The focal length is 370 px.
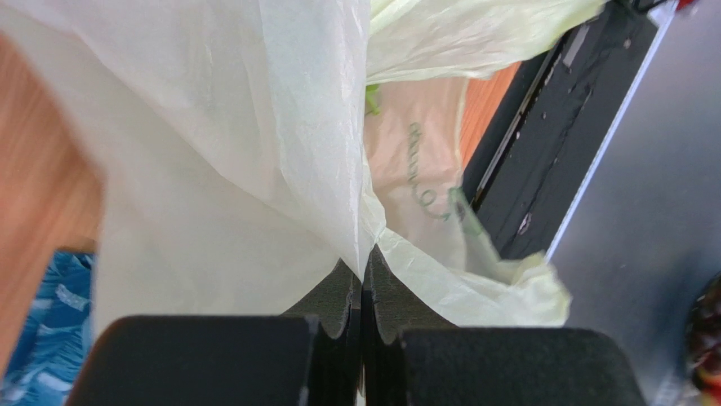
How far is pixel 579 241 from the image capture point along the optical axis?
465 mm

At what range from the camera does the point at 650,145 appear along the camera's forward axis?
486mm

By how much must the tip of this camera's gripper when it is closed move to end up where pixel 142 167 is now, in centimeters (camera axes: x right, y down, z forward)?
(-16.6, -4.8, 12.2)

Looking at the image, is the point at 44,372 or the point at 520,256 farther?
the point at 520,256

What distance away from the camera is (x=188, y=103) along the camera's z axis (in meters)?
0.245

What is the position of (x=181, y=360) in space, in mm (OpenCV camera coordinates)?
(-16, 13, 31)

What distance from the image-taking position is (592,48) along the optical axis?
0.436m

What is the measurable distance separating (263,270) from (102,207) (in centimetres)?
14.2

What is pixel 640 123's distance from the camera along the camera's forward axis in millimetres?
476

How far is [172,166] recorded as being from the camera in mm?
269

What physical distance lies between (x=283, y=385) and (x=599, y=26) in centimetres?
55.0

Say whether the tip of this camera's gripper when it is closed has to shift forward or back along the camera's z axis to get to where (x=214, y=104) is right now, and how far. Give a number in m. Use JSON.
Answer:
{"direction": "forward", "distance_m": 0.095}

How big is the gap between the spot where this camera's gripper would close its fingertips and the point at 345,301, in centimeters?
6.1

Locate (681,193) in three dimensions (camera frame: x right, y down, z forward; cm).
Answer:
(45.4, -1.8, 51.9)

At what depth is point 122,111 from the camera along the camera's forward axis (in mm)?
263

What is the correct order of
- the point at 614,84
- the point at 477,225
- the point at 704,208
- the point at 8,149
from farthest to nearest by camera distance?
the point at 704,208 → the point at 614,84 → the point at 477,225 → the point at 8,149

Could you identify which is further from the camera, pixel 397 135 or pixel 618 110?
pixel 618 110

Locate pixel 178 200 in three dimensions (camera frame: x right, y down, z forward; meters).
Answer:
(-0.140, -0.005, 0.273)

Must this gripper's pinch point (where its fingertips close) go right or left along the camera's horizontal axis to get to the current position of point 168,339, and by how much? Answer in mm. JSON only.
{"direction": "left", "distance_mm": 17}

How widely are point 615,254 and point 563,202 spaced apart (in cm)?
12.4

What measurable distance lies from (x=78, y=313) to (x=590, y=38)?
589 mm

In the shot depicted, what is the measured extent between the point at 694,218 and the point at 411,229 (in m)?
0.476

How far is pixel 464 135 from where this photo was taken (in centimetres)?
39.4

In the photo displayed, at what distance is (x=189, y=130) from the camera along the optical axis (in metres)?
0.251

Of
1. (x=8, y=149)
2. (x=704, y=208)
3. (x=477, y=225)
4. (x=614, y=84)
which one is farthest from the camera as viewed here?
(x=704, y=208)

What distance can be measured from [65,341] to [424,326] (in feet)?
1.068

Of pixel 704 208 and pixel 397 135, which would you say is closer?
pixel 397 135
